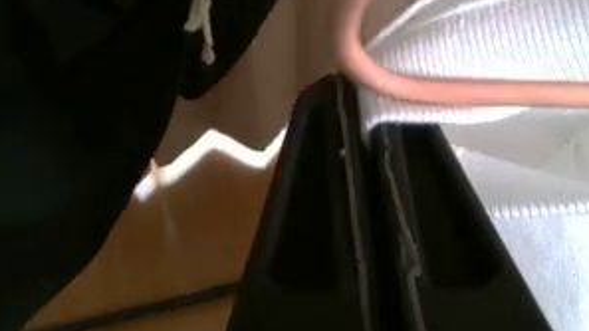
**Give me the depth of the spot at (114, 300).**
Somewhere near 1163mm.

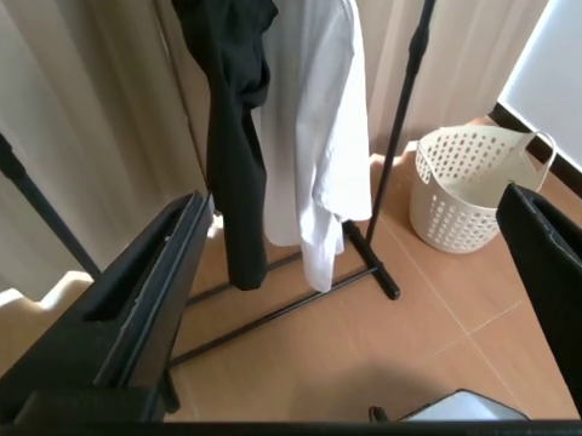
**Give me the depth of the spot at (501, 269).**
Somewhere near 1320mm.

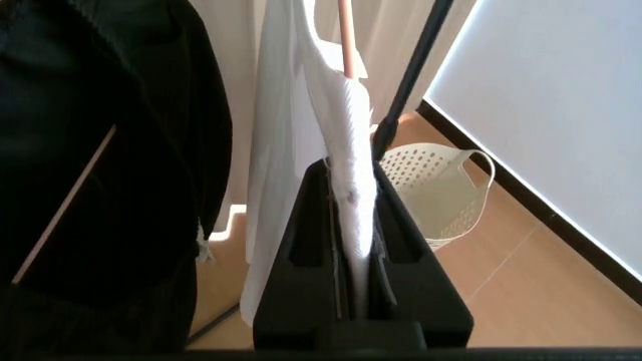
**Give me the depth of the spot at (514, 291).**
Somewhere near 1225mm.

